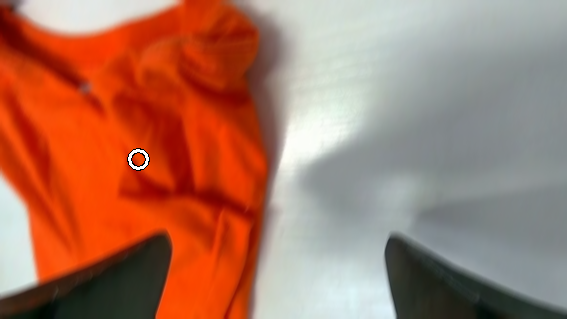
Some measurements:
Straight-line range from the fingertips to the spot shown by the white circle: 0.094 metres.
